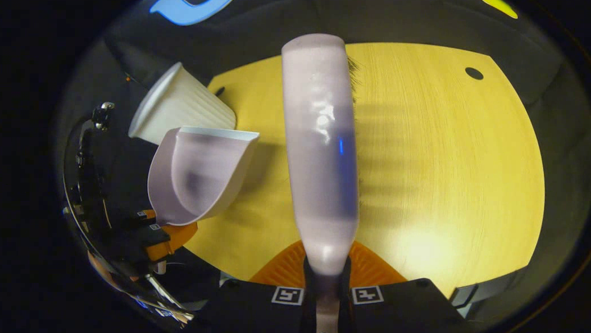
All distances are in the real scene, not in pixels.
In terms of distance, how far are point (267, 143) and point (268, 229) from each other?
0.189 metres

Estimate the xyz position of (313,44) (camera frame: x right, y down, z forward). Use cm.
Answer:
(0.7, -7.5, 7.8)

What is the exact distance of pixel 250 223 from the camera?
33.1 centimetres

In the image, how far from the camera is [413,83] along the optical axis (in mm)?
278

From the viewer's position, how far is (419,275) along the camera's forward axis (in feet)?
0.611

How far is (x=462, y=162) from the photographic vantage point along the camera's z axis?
0.676 feet

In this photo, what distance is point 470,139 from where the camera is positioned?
0.205 metres

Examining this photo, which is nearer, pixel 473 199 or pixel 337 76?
pixel 337 76

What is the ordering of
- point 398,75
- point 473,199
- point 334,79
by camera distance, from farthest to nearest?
point 398,75, point 473,199, point 334,79

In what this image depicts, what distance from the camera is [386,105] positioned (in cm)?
28.8

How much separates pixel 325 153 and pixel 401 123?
0.854ft

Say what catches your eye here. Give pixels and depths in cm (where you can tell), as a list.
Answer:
- dustpan (199,176)
- small broom (321,154): 8.5 cm
- white ribbed garbage bin (182,105): 28.5 cm

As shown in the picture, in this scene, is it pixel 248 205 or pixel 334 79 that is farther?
pixel 248 205

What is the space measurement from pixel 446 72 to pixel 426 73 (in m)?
0.058

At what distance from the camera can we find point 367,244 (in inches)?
9.41

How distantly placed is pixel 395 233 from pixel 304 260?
19.6cm

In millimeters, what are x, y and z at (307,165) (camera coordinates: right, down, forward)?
(6, 0, 88)

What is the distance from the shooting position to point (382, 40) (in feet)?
1.155
